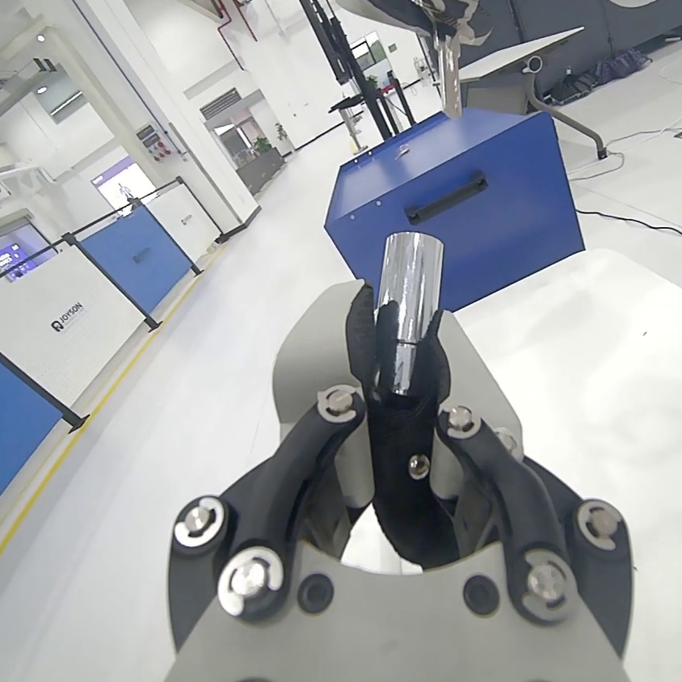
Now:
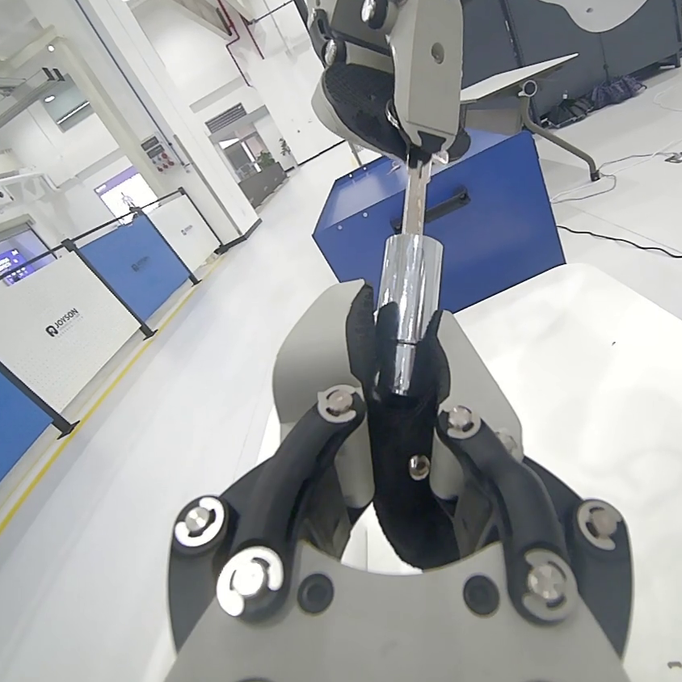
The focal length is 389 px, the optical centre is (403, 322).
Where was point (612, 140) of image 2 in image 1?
[618, 116]
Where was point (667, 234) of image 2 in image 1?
[678, 213]
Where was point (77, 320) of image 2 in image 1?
[82, 314]
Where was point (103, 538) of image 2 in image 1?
[120, 531]
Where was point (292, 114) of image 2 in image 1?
[288, 97]
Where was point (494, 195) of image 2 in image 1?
[511, 180]
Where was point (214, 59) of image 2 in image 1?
[206, 43]
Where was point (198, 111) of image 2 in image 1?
[192, 98]
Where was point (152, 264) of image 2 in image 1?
[153, 255]
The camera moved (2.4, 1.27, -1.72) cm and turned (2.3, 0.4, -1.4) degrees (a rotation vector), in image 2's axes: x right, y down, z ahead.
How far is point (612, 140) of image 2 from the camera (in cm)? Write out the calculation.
In image 1: (618, 116)
Lens distortion: too large to triangulate
Estimated depth ≈ 282.8 cm
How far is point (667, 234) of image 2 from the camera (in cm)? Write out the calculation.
In image 1: (678, 213)
Lens distortion: too large to triangulate
Estimated depth ≈ 164.4 cm
